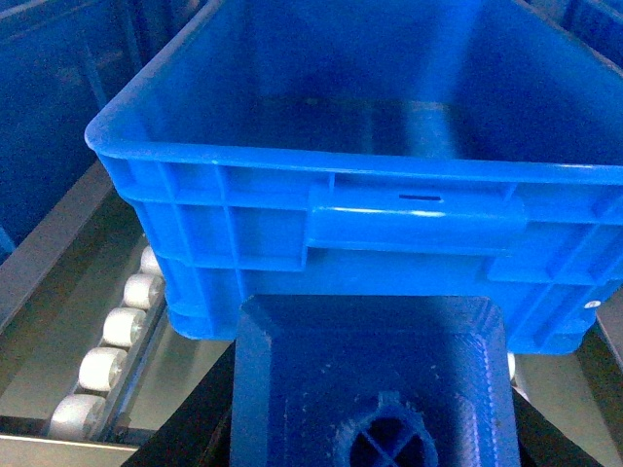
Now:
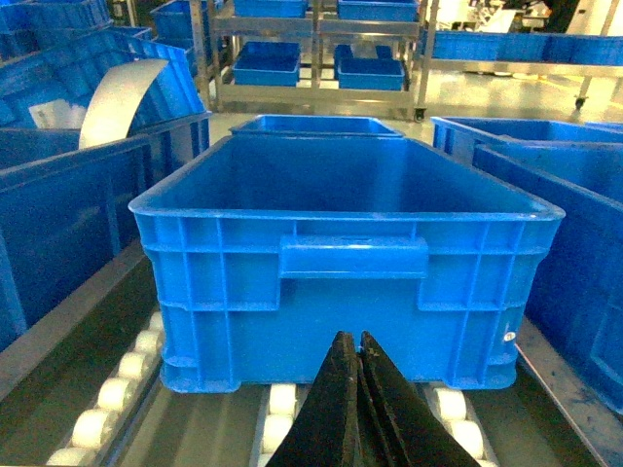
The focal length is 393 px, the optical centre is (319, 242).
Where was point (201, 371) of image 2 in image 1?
[213, 321]
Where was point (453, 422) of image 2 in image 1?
hidden
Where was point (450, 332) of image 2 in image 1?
[519, 299]
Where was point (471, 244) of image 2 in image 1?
[588, 208]
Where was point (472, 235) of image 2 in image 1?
[593, 197]
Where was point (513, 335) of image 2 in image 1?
[597, 303]
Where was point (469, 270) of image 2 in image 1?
[570, 237]
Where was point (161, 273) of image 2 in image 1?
[148, 221]
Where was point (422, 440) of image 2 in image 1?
on the gripper
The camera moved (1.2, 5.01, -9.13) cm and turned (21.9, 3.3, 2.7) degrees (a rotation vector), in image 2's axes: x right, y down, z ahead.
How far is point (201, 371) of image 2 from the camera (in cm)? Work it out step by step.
Match in image 1: (213, 321)
Lens distortion: small
Without the rotation = (213, 321) rotated by (-21.9, -3.3, -2.7) degrees = (175, 510)
Disparity in y = 510 - 371 = 139 px
Pixels from centre = 510 - 242 = 268 px
Depth = (focal length × move down - pixels from centre × move ahead) / disparity = (393 × 5.01 - 268 × (-9.13)) / 139 = (1968.93 - (-2446.84)) / 139 = 4415.77 / 139 = 31.8 cm
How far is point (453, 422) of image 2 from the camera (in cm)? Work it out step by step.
Match in image 1: hidden, so can't triangulate
Depth ≈ 31.7 cm
